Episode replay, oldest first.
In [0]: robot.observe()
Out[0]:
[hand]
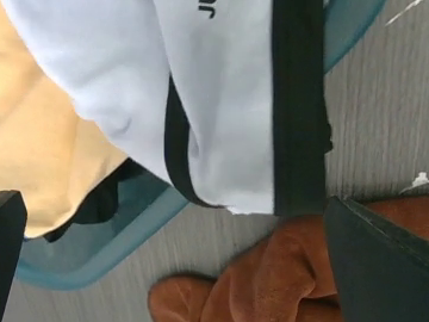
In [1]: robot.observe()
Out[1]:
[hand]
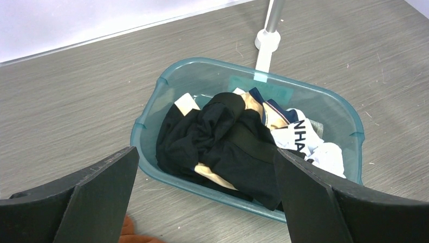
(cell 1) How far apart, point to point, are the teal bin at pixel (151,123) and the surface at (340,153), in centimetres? 32.0
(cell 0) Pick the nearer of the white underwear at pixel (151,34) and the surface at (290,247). white underwear at pixel (151,34)
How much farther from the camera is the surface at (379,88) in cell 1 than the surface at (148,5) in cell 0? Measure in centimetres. 36.1
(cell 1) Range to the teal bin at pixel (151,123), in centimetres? 40.6
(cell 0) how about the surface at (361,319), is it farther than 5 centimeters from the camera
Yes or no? yes
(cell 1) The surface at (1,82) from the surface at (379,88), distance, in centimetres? 85.7
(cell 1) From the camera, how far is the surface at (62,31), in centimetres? 55.1
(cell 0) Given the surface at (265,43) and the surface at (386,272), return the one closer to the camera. surface at (386,272)
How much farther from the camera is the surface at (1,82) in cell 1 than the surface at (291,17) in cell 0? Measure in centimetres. 33.2
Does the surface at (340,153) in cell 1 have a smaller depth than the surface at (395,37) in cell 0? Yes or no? no
